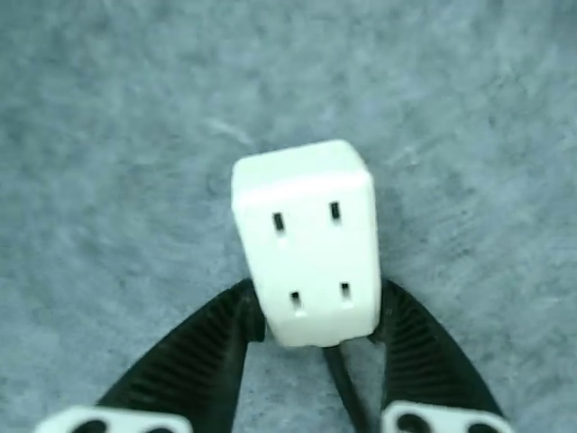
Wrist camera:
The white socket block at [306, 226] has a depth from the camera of 8.7 centimetres.
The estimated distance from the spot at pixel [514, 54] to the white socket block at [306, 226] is 6.0 centimetres.
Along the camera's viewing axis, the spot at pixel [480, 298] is 11.7 centimetres out.
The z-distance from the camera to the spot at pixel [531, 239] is 10.9 centimetres.
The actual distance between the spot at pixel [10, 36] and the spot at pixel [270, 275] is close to 8.1 centimetres.
